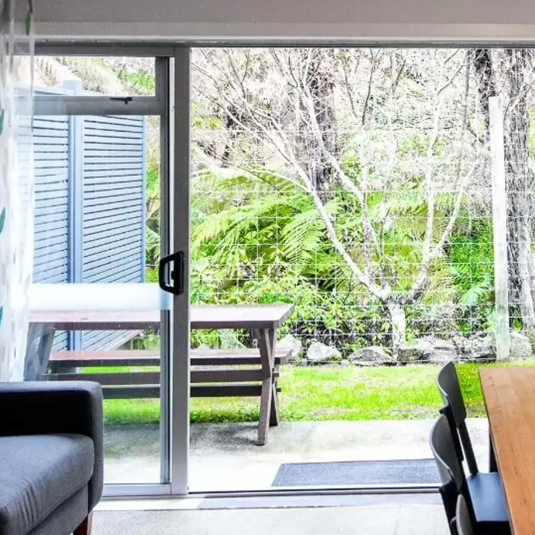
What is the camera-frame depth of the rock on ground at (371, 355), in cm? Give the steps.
Edge pixels: (347, 359), (394, 359)
True size parallel to the image plane ≈ 32.5 cm
Size in pixels = 394 − 347 = 47 px
Focal length ≈ 870 px
Depth = focal length × true size ÷ size in pixels = 870 × 32.5 ÷ 47 = 601.6 cm
